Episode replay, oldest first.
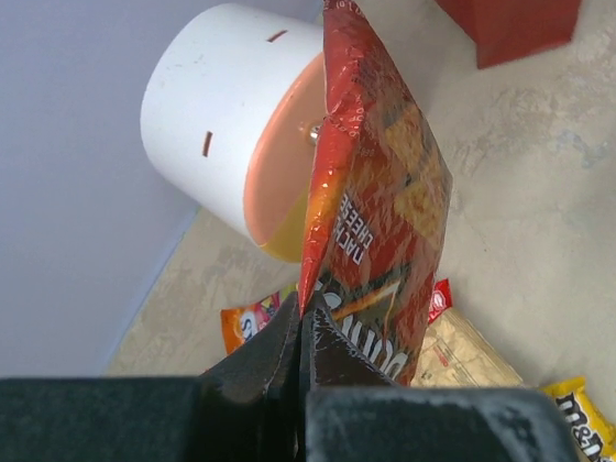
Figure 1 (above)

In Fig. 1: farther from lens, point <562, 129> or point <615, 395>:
Point <562, 129>
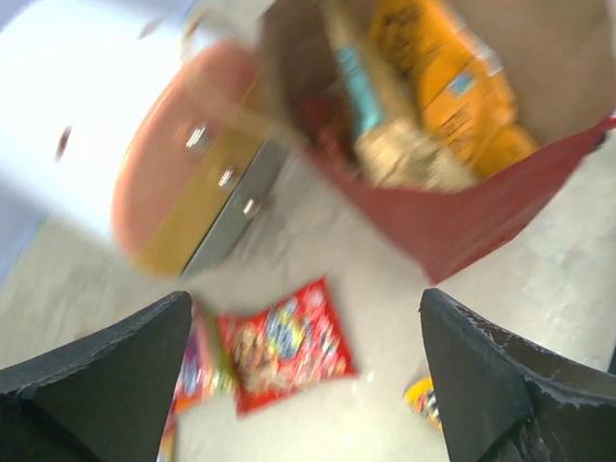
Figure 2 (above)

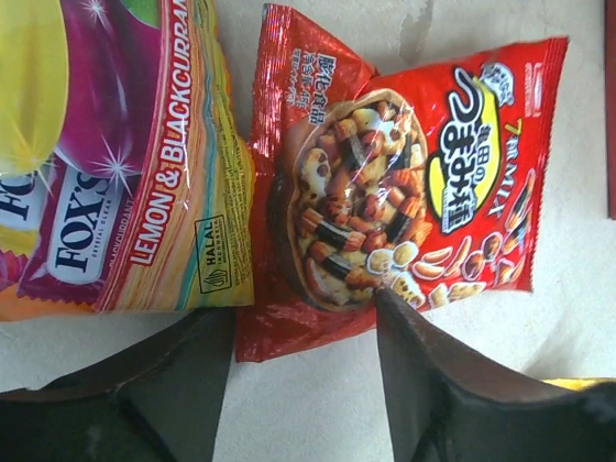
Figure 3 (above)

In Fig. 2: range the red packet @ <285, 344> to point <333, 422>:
4.1 inches
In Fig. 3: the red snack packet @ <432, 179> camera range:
5.5 inches
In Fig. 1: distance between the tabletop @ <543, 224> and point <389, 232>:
14.4 inches
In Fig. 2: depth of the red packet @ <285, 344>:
18.3 inches
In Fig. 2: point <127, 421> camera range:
4.0 inches
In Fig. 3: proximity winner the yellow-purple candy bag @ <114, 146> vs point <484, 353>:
The yellow-purple candy bag @ <114, 146>
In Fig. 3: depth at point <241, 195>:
4.7 inches
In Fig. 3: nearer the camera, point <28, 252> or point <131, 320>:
Point <28, 252>
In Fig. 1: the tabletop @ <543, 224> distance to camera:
18.4 inches
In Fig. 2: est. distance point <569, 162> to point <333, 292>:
11.8 inches
